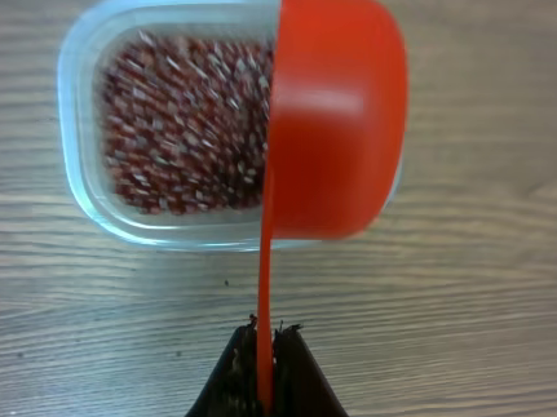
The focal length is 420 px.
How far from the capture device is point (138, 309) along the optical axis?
0.892 feet

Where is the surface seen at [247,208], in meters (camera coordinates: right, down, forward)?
(-0.018, 0.000, 0.239)

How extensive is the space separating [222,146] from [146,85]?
49 millimetres

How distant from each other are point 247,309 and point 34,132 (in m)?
0.17

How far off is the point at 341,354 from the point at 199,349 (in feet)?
0.33

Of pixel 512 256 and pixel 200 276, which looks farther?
pixel 512 256

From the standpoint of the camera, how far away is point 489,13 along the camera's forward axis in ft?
0.92

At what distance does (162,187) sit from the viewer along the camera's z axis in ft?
0.71

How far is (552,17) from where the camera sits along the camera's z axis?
0.29 meters

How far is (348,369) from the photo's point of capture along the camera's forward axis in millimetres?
304

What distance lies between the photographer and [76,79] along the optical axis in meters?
0.18

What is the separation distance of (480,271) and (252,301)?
0.17m

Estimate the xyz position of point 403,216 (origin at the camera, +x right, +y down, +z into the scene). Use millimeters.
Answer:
(87, 5, 293)

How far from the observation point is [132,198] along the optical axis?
0.21 metres

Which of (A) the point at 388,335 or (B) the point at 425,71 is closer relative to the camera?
(B) the point at 425,71

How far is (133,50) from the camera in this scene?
0.667 feet

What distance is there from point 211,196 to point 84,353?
140mm

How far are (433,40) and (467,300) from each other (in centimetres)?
18.7

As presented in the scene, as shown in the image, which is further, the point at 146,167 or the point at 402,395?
the point at 402,395

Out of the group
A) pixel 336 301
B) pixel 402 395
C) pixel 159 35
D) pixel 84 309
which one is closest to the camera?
pixel 159 35

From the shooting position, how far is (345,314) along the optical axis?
297mm

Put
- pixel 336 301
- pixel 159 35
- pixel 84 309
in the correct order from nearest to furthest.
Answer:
pixel 159 35 → pixel 84 309 → pixel 336 301

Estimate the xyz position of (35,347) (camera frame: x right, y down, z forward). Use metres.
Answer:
(-0.153, 0.088, 0.265)
